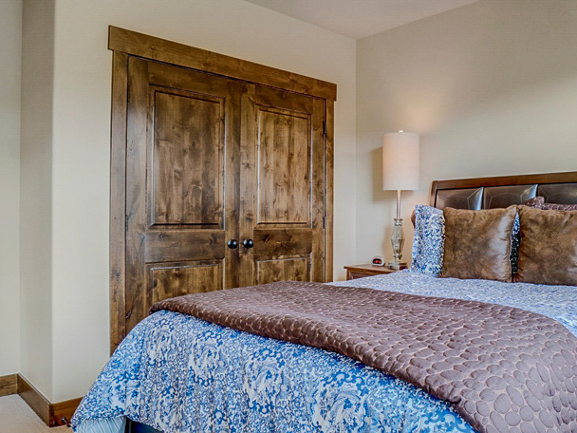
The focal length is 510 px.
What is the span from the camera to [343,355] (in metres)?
1.36

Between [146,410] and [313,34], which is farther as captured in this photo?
[313,34]

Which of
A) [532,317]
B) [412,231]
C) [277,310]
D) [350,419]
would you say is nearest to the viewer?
[350,419]

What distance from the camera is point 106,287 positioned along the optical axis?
10.8ft

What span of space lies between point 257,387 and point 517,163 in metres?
2.52

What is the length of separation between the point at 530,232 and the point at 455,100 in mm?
1560

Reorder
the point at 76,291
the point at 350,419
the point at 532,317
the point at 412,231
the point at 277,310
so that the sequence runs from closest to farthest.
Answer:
the point at 350,419 < the point at 532,317 < the point at 277,310 < the point at 76,291 < the point at 412,231

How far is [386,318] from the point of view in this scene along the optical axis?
5.18 feet

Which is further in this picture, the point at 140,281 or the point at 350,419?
the point at 140,281

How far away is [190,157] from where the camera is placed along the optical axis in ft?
11.7

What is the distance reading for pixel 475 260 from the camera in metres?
2.57

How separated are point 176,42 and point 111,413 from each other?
92.1 inches

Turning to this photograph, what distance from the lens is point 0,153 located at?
12.0 feet

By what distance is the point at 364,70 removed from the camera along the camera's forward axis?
4457mm

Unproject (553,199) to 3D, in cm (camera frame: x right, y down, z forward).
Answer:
(162, -10, 286)

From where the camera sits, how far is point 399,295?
195cm

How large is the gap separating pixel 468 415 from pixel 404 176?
112 inches

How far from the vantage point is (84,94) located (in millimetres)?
3198

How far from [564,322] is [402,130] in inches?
111

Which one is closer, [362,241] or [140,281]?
[140,281]

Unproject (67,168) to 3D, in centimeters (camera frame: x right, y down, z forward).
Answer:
(-117, -27, 315)

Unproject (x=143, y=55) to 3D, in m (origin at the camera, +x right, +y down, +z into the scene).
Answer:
(-0.84, -0.98, 3.37)

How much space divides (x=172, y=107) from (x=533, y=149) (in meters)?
2.37
